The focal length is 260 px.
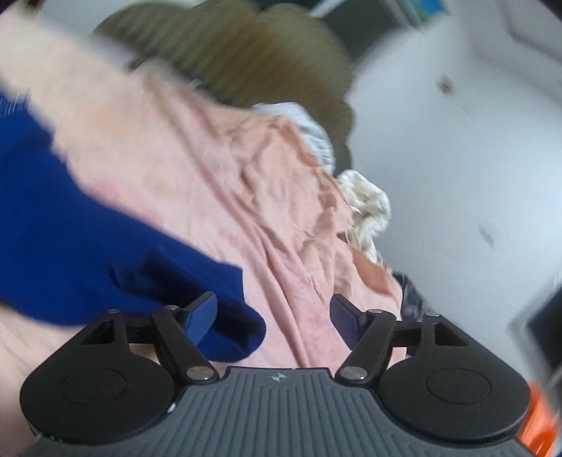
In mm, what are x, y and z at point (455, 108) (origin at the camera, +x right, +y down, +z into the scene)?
(1521, -1082, 1665)

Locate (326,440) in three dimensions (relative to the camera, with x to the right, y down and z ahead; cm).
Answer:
(0.9, 3.8, 3.7)

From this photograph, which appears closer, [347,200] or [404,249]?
[347,200]

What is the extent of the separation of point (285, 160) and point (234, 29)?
1.089m

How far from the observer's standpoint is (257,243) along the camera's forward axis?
316 millimetres

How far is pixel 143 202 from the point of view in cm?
23.3

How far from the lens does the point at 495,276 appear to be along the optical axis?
3.952ft

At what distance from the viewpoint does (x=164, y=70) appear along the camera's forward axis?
3.128 ft

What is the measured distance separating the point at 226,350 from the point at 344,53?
1841 mm

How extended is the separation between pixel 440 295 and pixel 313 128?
1.339m

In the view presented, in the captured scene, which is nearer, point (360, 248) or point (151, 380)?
point (151, 380)

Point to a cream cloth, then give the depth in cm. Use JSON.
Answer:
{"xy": [365, 211], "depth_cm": 70.1}

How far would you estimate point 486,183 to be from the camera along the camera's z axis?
1.392 m

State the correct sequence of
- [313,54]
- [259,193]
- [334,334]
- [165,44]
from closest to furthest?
1. [334,334]
2. [259,193]
3. [165,44]
4. [313,54]

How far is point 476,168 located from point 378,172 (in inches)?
33.22

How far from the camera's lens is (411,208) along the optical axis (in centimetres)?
175.0

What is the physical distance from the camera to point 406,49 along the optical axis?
4.811 ft

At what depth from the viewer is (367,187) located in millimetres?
694
